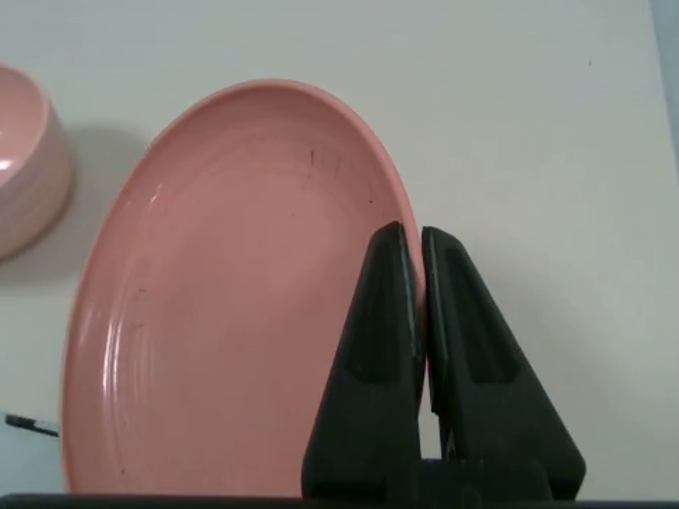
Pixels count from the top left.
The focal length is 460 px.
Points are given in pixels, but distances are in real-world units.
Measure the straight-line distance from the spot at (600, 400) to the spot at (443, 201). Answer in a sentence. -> Going straight from the spot at (600, 400) to the spot at (443, 201) covers 0.171 metres.
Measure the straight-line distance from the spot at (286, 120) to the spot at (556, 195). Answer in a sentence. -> Going straight from the spot at (286, 120) to the spot at (556, 195) covers 0.260 metres.
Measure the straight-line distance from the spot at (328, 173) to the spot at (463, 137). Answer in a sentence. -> Going straight from the spot at (328, 173) to the spot at (463, 137) covers 0.254 metres.
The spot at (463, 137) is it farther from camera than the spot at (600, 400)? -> yep
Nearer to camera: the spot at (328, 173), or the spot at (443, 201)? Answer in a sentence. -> Of the spot at (328, 173) and the spot at (443, 201), the lower depth value goes to the spot at (328, 173).
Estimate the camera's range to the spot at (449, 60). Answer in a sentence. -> The spot at (449, 60) lies at roughly 0.402 metres from the camera.
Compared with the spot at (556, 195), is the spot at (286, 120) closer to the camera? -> yep
